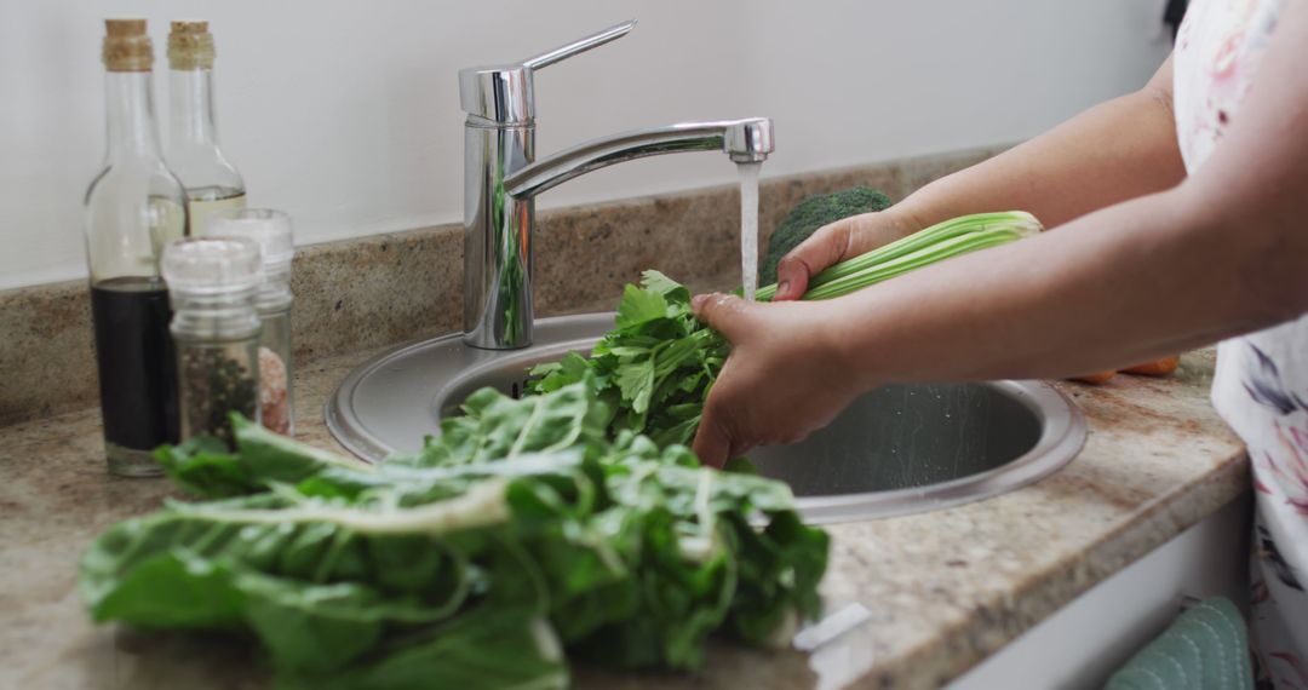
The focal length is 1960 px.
Looking at the glass bottle with cork at [131, 259], how wide is it?
0.05 m.
What's the depth of the leafy green vegetable at [692, 354] in this frame?
1.20 m.
what is distance between the glass bottle with cork at [131, 259] and the broccoli floret at [816, 219]
0.55 m.
How much does the glass bottle with cork at [131, 259] measure along its longest side?
0.24 m.
From end to end, how long is the sink basin?
0.49 m.
